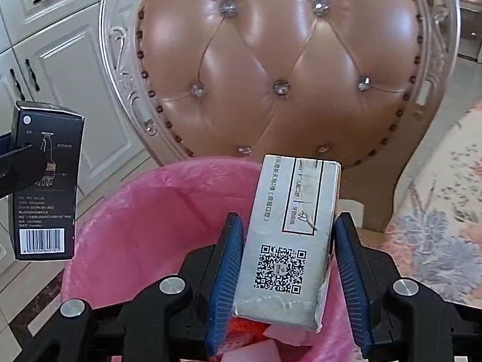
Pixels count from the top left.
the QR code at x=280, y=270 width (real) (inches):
0.7
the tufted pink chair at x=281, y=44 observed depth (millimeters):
437
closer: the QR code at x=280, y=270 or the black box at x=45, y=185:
QR code
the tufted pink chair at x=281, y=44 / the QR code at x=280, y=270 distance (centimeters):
36.9
